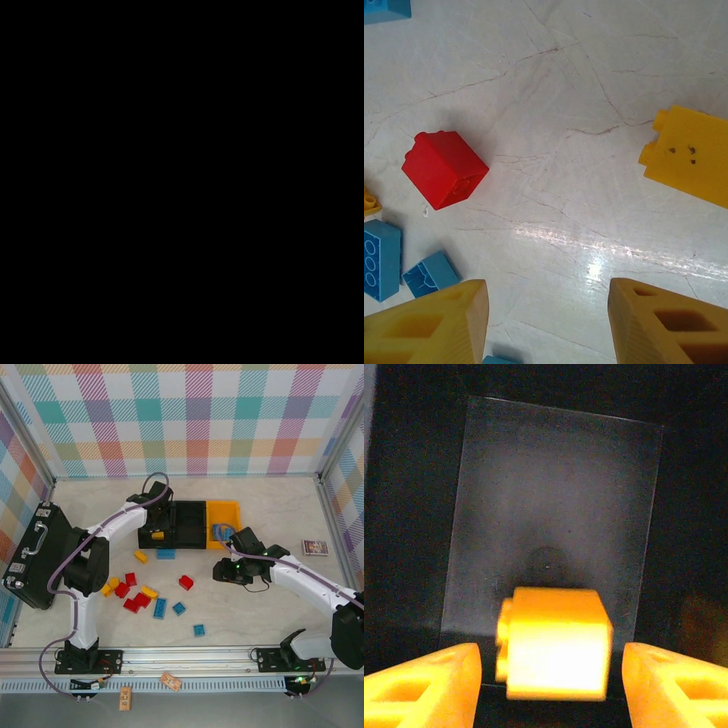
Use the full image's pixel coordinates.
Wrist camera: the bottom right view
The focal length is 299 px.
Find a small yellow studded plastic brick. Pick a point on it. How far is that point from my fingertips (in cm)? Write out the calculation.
Where the fingertips would meet: at (551, 659), depth ≈ 9.3 cm
Small yellow studded plastic brick: at (553, 641), depth ≈ 10.1 cm
Ahead = object depth - fingertip depth = 10.1 - 9.3 = 0.8 cm
Right of the fingertips ≈ 0.1 cm
Down from the fingertips ≈ -0.3 cm
Distance = √(ahead² + right² + down²) = √(0.8² + 0.1² + (-0.3)²) = 0.9 cm
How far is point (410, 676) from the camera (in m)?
0.069
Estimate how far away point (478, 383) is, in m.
0.132
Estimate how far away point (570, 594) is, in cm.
13.2
